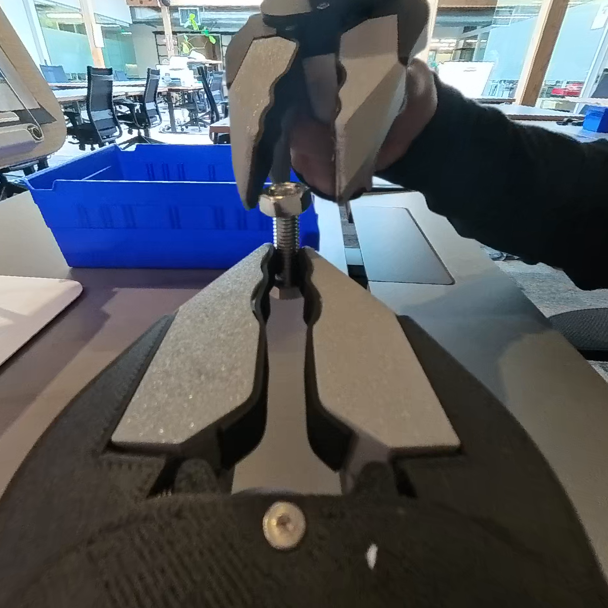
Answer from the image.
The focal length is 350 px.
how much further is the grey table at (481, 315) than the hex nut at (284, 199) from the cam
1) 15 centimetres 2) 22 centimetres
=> 2)
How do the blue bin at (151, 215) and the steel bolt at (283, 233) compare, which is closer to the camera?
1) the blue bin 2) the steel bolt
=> 2)
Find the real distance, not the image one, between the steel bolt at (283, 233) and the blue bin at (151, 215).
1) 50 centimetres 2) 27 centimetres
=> 2)
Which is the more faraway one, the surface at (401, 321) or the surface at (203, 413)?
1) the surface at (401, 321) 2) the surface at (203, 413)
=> 1)
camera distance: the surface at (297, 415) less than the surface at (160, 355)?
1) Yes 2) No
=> 2)
